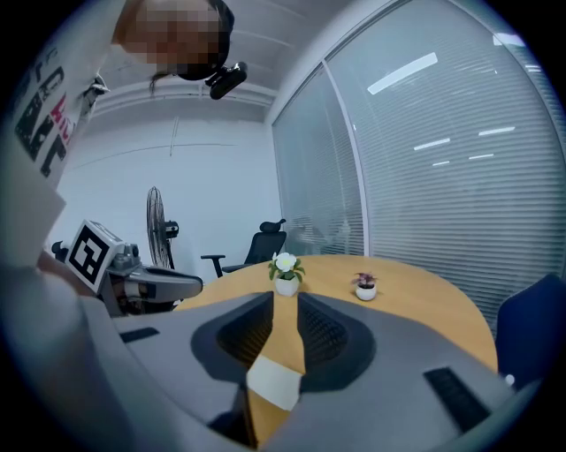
Quick sanity check: the spot at (180, 157) more than 0.91 meters out from the camera?
[1] Yes
[2] No
Answer:
[1] Yes
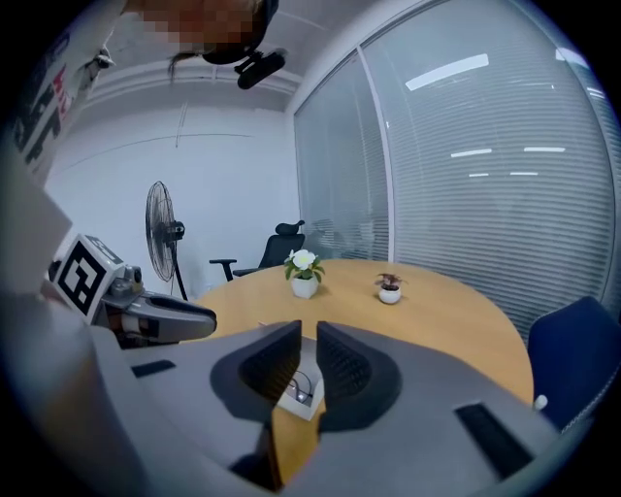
Quick sanity check: the spot at (348, 333) more than 0.18 meters out from the camera?
[1] No
[2] Yes
Answer:
[1] No
